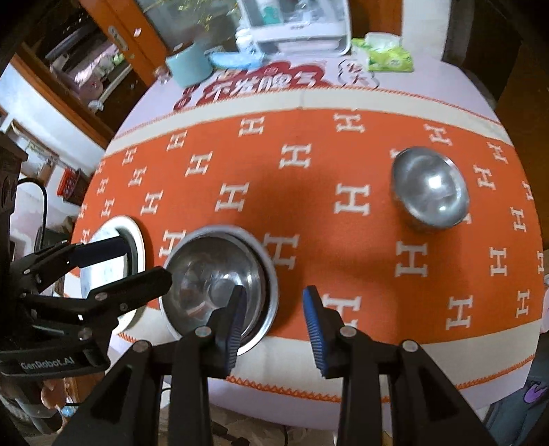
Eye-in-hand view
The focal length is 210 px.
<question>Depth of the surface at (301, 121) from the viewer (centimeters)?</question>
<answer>Close to 34.1 cm.</answer>
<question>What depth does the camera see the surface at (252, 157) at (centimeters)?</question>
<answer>33.2 cm or so.</answer>
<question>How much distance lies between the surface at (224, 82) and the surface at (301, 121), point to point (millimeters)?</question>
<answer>The distance is about 293 mm.</answer>
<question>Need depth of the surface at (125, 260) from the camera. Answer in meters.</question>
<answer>Close to 0.281 m.</answer>
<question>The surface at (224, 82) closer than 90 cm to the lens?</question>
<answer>Yes.</answer>
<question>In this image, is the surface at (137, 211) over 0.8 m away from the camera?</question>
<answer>No.</answer>
